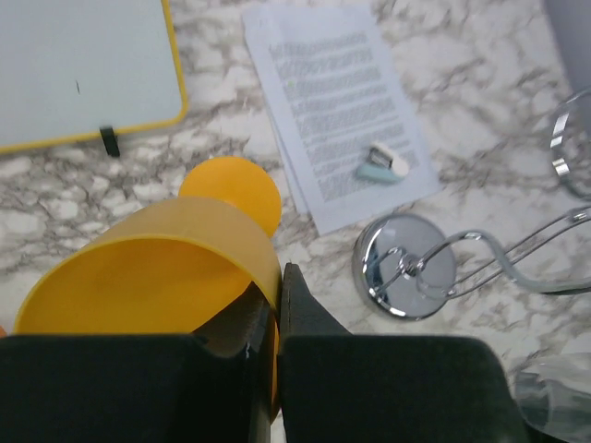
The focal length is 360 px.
Given the spot at (1,301) and the spot at (314,54), return the one closer to the camera. Answer: The spot at (1,301), I think.
I want to know how far the spot at (434,25) is from the camera. Answer: The camera is 587 mm from the spot at (434,25).
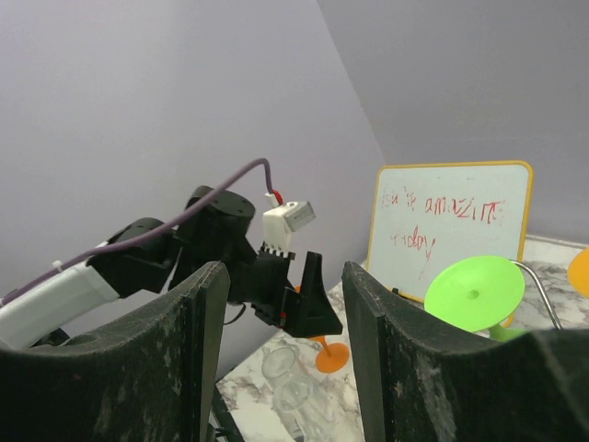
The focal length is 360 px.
Given the spot at (373,351) and the spot at (110,240), return the one closer to the camera. Answer: The spot at (373,351), I think.
I want to know how far the spot at (384,19) is from the camera. Answer: The camera is 748 mm from the spot at (384,19).
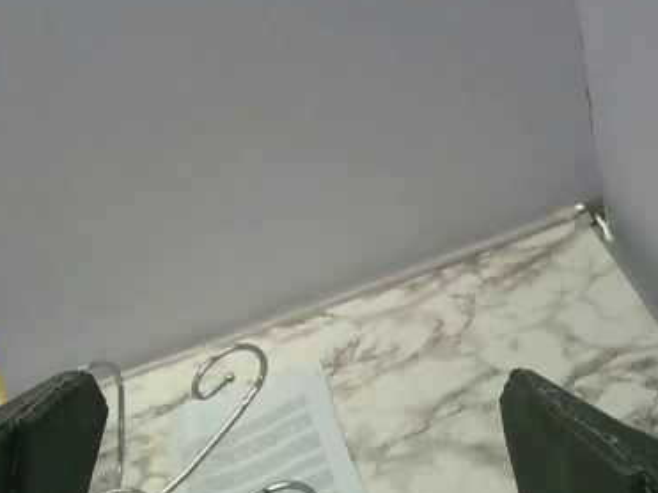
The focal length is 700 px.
Given the spot at (77,130) and the spot at (268,357), return the one closer to the camera. Answer: The spot at (77,130), I think.
I want to know how far the spot at (109,460) is from the camera. Answer: The camera is 840 mm from the spot at (109,460).
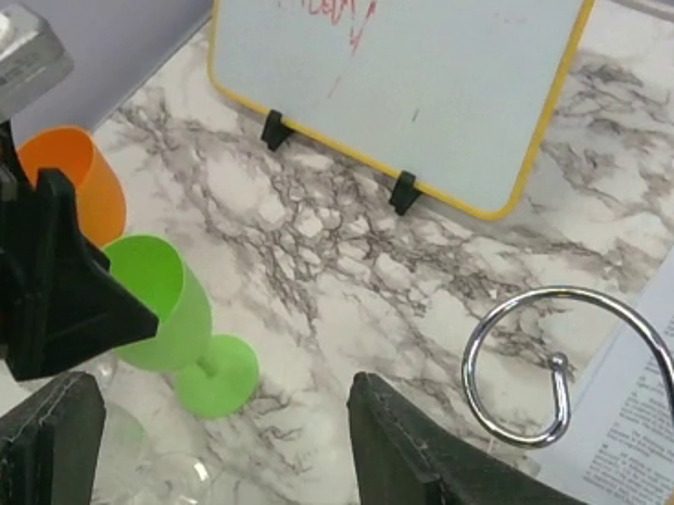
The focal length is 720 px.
Given the spot at (2,300) and the spot at (381,344), return the one closer to the camera. Answer: The spot at (2,300), I think.
I want to know how far the spot at (151,35) is from the camera. Answer: The camera is 838 mm from the spot at (151,35).
